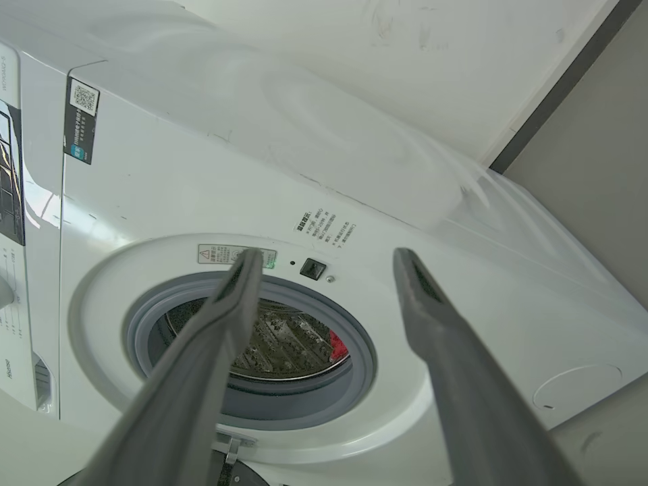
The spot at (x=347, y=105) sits 590 mm from the camera.
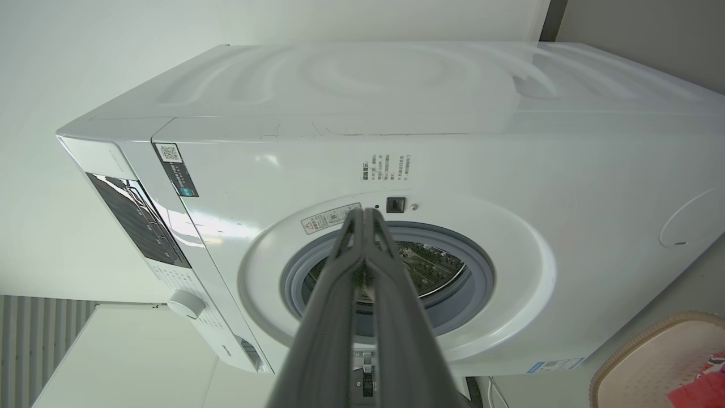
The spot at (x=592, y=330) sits 511 mm from the camera.
